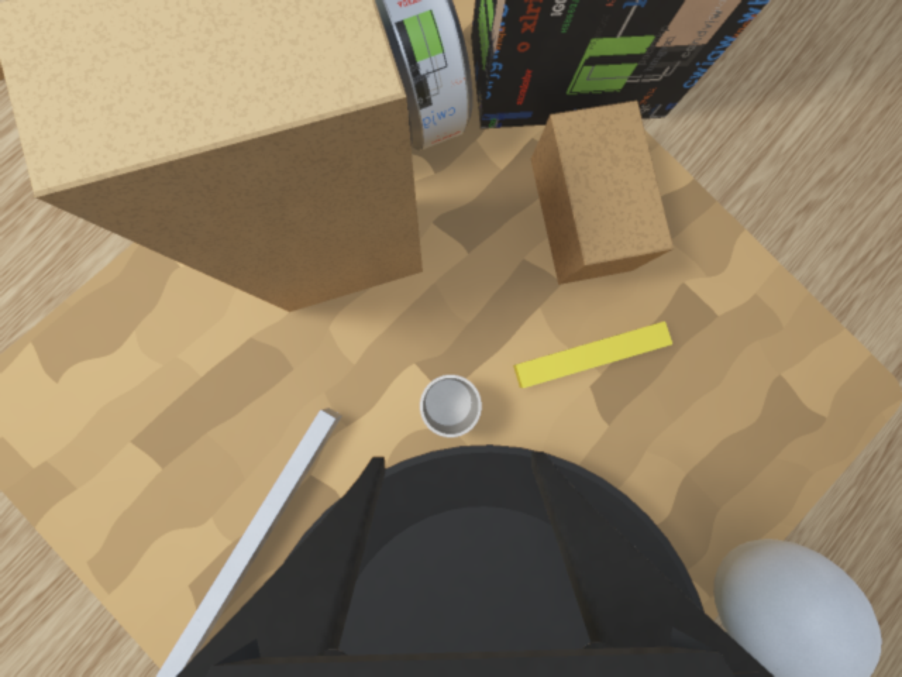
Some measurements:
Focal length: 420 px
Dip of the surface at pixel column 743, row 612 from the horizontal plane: 75 deg
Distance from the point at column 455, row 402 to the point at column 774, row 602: 18 cm
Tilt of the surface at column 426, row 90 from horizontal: 55 deg
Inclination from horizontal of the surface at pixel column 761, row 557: 83 deg
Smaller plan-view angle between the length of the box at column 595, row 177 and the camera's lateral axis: 79 deg
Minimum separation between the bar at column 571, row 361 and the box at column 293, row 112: 8 cm
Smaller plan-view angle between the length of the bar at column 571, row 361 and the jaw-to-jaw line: 14 deg
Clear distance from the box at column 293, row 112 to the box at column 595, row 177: 8 cm
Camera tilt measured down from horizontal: 84 deg
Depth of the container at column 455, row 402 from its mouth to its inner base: 3 cm
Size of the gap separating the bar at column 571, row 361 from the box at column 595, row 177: 4 cm
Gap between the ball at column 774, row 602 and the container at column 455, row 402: 16 cm
